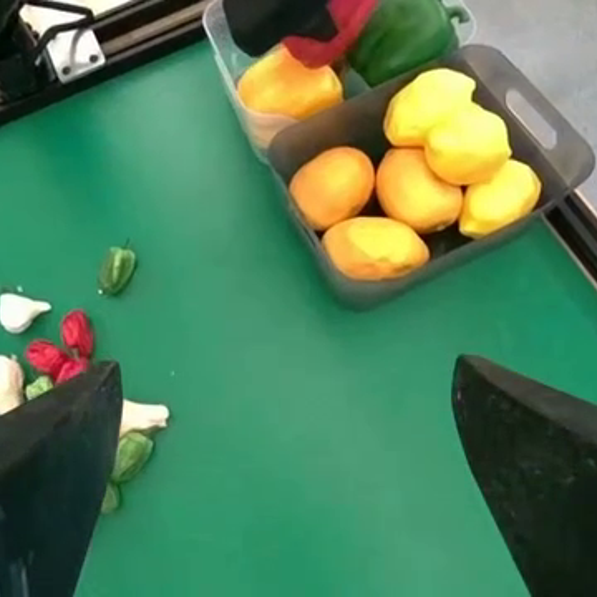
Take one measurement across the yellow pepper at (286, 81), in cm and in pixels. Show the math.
True size ~ 8.4 cm
Endpoints: (243, 74), (342, 92)
Apparent size = sqrt((342 - 243)**2 + (92 - 74)**2) = 101 px
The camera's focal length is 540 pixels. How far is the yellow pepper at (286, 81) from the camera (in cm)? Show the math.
Distance = focal length * true size / apparent size = 540 * 8.4 / 101 = 44.9 cm
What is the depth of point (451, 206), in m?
0.403
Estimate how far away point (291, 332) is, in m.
0.437
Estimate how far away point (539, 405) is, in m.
0.080
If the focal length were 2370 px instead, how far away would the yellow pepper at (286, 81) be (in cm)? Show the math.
Distance = focal length * true size / apparent size = 2370 * 8.4 / 101 = 197.1 cm
